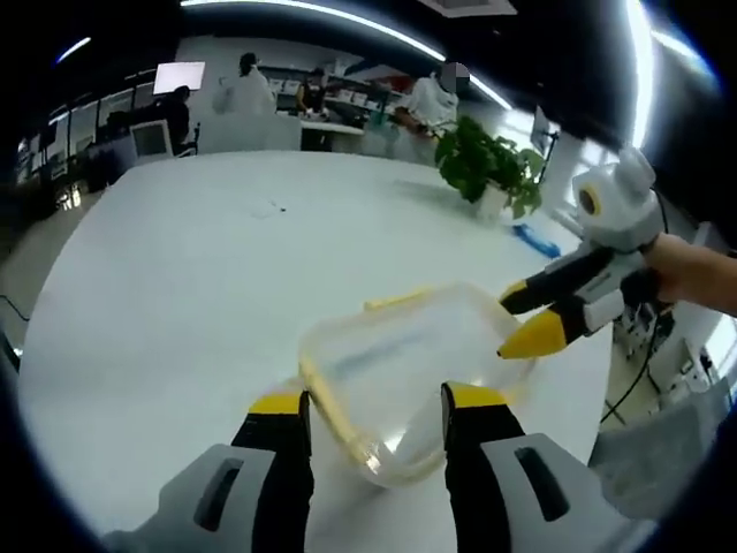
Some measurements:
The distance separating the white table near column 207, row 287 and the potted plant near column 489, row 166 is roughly 66cm.
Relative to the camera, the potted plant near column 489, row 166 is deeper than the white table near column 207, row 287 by 33cm.
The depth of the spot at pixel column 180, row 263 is 24cm.
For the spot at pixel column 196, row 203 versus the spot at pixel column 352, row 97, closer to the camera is the spot at pixel column 196, row 203.
